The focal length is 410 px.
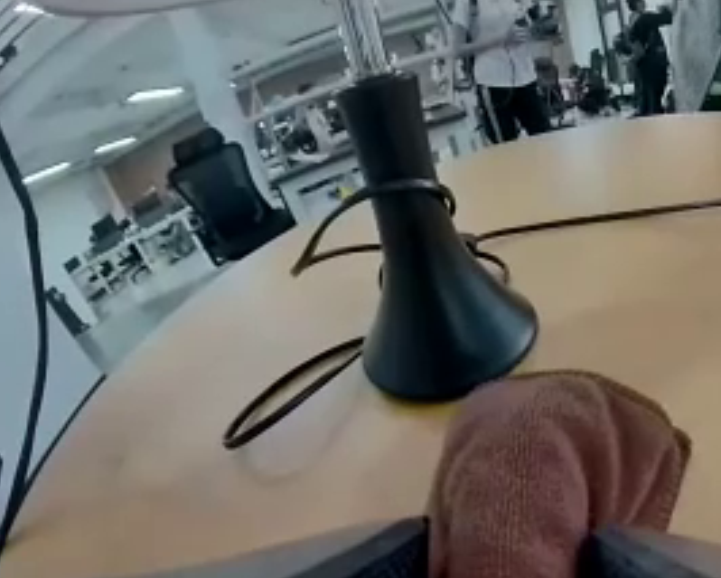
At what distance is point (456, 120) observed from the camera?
148.1 cm

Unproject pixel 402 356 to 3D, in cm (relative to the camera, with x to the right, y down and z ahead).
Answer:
(1.8, 3.1, 18.6)

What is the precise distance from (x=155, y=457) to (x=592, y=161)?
0.481 metres

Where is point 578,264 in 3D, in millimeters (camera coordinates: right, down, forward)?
(126, -17, 217)

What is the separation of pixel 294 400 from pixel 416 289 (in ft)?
0.285

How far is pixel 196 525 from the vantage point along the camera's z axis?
16.9 cm

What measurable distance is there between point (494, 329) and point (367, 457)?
77 millimetres

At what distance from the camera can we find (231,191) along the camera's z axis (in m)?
2.727

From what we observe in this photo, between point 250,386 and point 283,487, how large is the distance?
0.099 metres

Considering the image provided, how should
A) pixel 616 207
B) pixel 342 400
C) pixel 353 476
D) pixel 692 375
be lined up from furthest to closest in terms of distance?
pixel 616 207 > pixel 342 400 > pixel 353 476 > pixel 692 375

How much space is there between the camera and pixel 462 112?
147.1 centimetres

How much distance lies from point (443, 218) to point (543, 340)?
73mm

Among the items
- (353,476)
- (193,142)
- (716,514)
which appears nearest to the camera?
(716,514)

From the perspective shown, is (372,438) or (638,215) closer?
(372,438)

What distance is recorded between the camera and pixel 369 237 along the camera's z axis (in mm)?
437

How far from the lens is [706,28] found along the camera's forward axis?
2.656 meters

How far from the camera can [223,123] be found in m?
3.466

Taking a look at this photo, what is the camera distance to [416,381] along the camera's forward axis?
0.178 metres

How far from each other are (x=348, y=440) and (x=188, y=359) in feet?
0.726

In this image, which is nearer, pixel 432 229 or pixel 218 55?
pixel 432 229

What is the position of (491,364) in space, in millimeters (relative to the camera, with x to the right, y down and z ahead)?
(55, 33, 167)

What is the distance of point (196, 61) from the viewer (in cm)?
338.3
